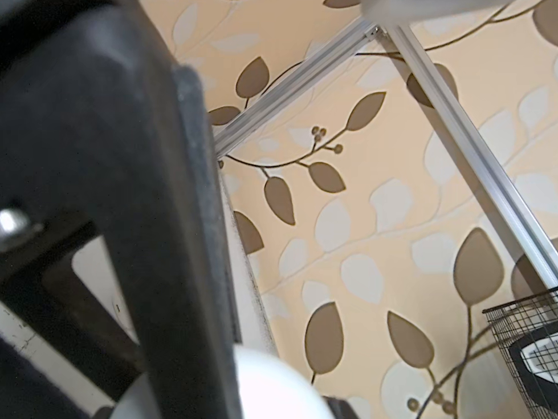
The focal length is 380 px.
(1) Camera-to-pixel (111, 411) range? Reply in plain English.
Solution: The camera is 76 millimeters from pixel (111, 411).
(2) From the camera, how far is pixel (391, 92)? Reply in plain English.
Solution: I'd say 706 millimeters.
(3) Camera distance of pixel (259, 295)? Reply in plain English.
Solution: Close to 754 millimeters.
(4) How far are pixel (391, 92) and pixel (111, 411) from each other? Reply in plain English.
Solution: That's roughly 706 millimeters.
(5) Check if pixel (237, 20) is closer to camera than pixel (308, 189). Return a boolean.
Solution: true
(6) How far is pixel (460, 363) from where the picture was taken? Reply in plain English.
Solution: 590 millimeters.
